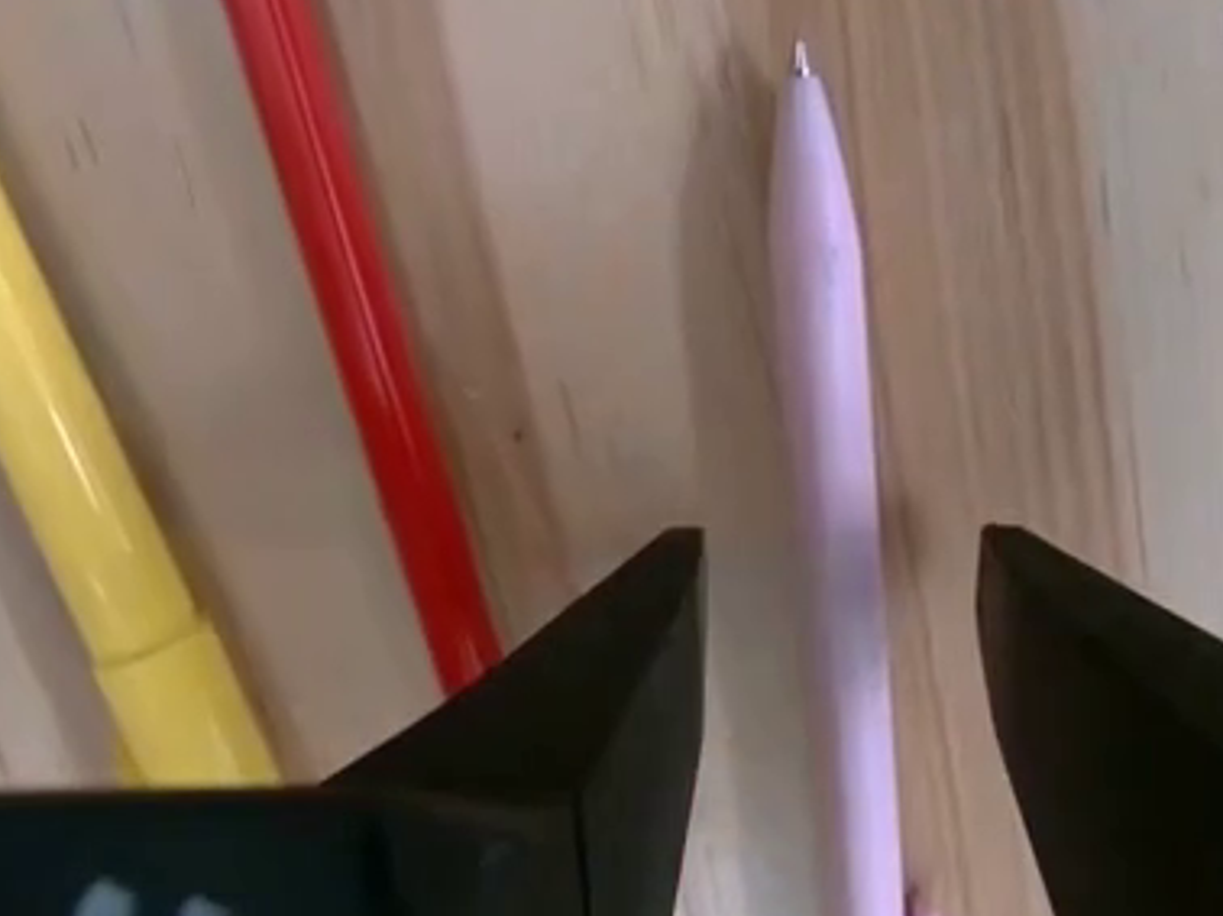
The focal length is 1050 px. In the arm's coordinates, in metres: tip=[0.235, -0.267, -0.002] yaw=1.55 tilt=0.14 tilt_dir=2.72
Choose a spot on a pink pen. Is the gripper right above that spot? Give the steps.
Pink pen: pixel (833, 422)
Spot straight below the gripper: (855, 561)
Error right in the image ≈ -0.002 m
Error up in the image ≈ 0.015 m
Image right, in the arm's axes = (cos(yaw), sin(yaw)) = (cos(1.55), sin(1.55)) = (0.021, 1.000)
Image up, in the arm's axes = (-sin(yaw), cos(yaw)) = (-1.000, 0.021)
Move = error right · image right + error up · image up = -0.002 · (0.021, 1.000) + 0.015 · (-1.000, 0.021) = (-0.015, -0.002) m
Target = tip + move = (0.235, -0.267) + (-0.015, -0.002) = (0.220, -0.269) m
Distance to move = √((-0.015)² + (-0.002)²) = 0.015 m
Lined up (within 0.02 m)? 0.015 < 0.02, so yes
